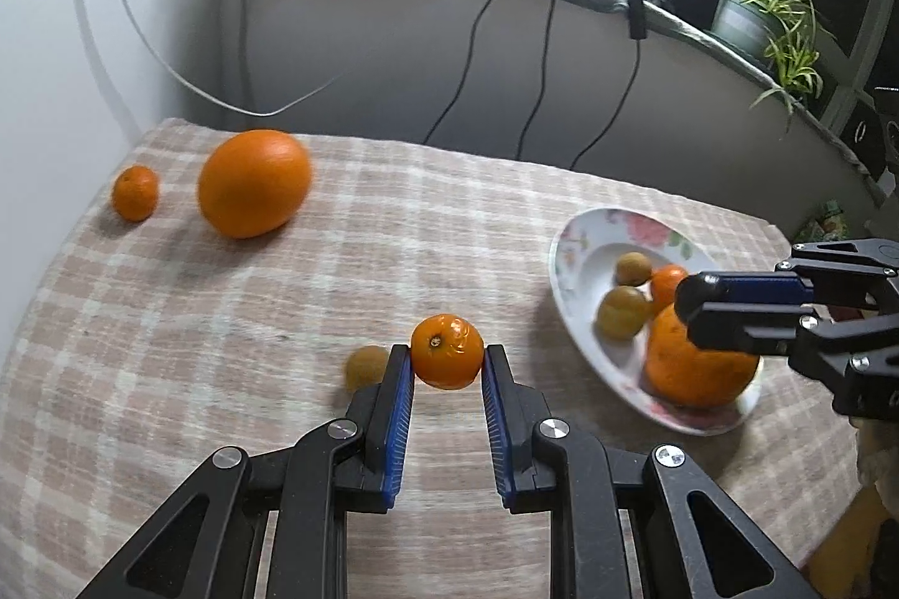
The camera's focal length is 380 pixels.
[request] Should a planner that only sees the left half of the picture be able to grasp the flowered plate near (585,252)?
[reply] no
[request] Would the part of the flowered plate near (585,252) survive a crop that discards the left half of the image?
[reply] yes
